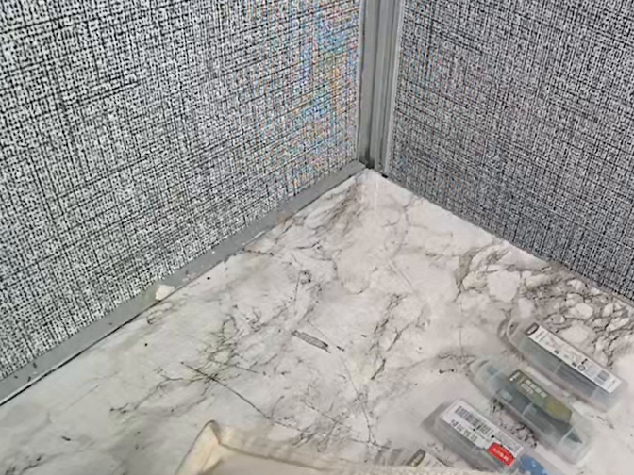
By my estimate, the spot at <253, 63> is 69.1 centimeters from the camera.
The spot at <182, 194> appears at a camera distance of 67.6 centimeters.
The distance from the camera to the spot at <85, 155> comes out to 58.4 centimeters.
